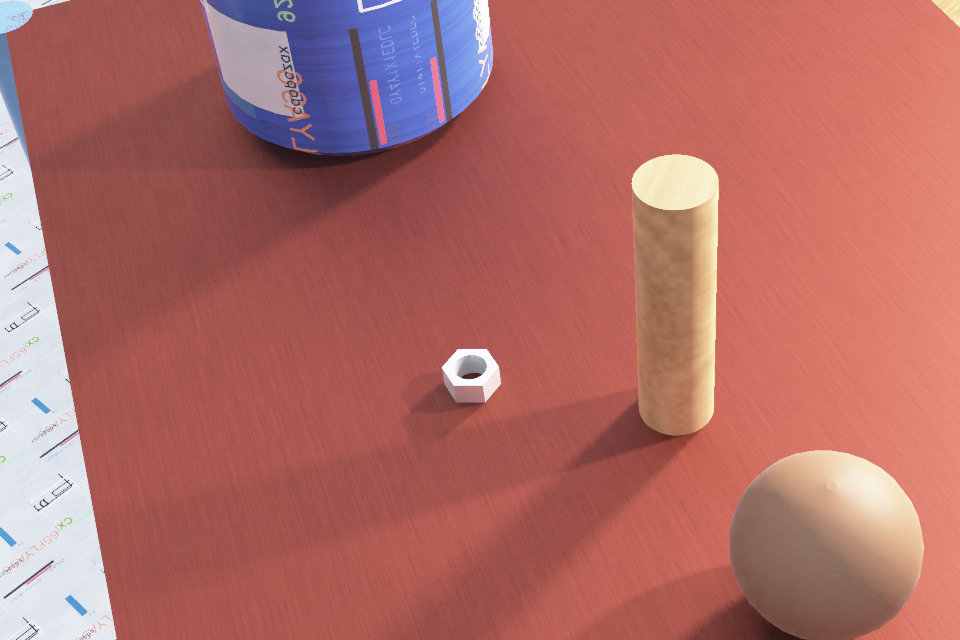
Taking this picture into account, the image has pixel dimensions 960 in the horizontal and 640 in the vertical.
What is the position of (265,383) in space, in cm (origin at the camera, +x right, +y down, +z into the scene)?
(-5.7, 1.7, 39.8)

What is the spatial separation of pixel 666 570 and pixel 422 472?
0.066m

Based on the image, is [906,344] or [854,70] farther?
[854,70]

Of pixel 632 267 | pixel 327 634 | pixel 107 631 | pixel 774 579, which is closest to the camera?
pixel 774 579

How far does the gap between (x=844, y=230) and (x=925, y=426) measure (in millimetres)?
73

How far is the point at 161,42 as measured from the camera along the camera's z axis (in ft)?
1.700

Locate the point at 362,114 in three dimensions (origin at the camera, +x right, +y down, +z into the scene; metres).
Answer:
(-0.035, -0.061, 0.445)

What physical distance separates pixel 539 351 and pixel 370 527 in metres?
0.069

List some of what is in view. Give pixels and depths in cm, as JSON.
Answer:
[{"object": "cylinder", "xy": [675, 291], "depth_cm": 33.7}]

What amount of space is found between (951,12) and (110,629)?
139.0 cm

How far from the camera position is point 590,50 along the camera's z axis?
1.609 ft

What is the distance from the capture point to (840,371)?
381 millimetres

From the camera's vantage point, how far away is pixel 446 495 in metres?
0.365

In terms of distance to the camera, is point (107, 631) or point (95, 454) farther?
point (107, 631)

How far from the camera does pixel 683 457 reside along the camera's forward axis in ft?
1.202

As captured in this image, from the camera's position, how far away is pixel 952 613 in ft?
1.077

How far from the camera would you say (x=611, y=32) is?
1.629 feet

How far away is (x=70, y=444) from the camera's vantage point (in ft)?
7.629
